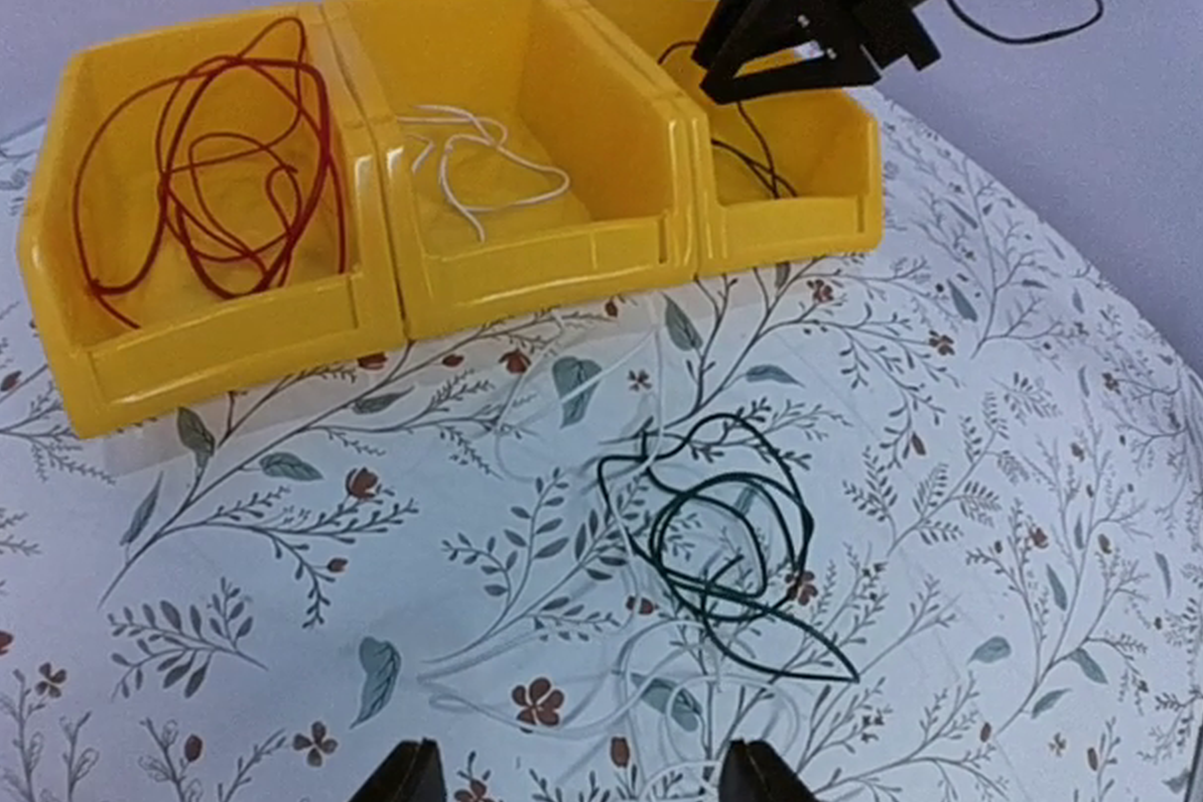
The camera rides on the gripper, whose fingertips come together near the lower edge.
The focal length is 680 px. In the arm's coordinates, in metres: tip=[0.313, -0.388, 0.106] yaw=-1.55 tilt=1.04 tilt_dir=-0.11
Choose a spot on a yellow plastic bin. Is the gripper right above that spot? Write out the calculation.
Yellow plastic bin: pixel (197, 344)
Going straight down, the gripper lands at: (507, 796)
Error right in the image ≈ -0.113 m
Error up in the image ≈ 0.120 m
Image right, in the arm's axes = (cos(yaw), sin(yaw)) = (cos(-1.55), sin(-1.55)) = (0.021, -1.000)
Image up, in the arm's axes = (-sin(yaw), cos(yaw)) = (1.000, 0.021)
Move = error right × image right + error up × image up = -0.113 × (0.021, -1.000) + 0.120 × (1.000, 0.021) = (0.118, 0.116) m
New position = tip + move = (0.313, -0.388) + (0.118, 0.116) = (0.431, -0.272) m
Length of the move = √(0.118² + 0.116²) = 0.165 m
Lined up (within 0.02 m)? 0.165 ≥ 0.02, so no
